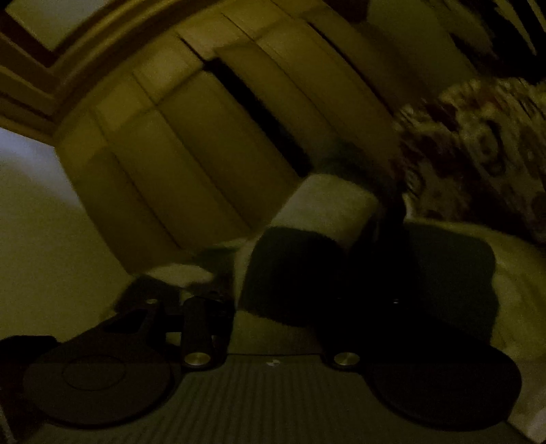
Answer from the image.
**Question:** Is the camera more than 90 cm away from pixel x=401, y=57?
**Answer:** yes

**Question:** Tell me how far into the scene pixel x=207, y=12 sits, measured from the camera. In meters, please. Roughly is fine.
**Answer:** about 1.37 m

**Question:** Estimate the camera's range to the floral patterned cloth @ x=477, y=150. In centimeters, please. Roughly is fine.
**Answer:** about 25 cm

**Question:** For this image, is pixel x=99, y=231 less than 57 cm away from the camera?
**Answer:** no

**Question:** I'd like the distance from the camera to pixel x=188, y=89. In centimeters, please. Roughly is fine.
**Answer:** about 139 cm

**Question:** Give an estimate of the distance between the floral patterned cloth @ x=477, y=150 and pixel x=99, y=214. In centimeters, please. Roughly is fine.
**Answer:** about 180 cm

